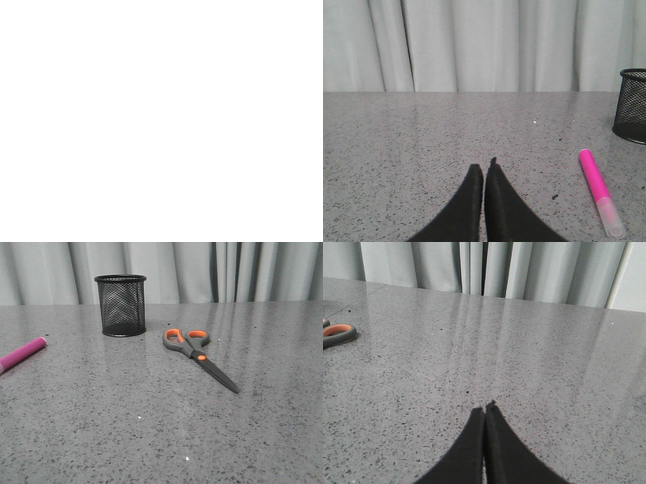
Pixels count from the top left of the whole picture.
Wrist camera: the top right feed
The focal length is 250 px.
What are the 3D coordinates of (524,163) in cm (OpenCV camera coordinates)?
(5.1, 6.6, 31.7)

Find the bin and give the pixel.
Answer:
[632,105]

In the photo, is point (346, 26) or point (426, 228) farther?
point (346, 26)

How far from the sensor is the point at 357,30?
1.904 feet

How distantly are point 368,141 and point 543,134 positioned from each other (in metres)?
0.272

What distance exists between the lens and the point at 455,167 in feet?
1.011

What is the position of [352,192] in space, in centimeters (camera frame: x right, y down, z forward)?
(-14.1, 8.7, 26.7)

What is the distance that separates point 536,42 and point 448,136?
355mm

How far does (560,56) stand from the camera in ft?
2.023

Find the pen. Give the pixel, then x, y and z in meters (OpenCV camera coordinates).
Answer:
[600, 196], at (0.110, 0.081, 0.238)

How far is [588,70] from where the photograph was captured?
2.074 ft

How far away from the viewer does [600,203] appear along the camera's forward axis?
0.231 m

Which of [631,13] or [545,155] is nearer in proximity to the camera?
[545,155]

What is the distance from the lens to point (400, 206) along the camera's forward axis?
9.70 inches

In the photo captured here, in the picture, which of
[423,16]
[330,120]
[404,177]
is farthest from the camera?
[423,16]

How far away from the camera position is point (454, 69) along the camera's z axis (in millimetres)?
630

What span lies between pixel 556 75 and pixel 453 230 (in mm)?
610

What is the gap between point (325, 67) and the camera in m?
0.620

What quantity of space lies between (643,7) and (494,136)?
0.528 meters
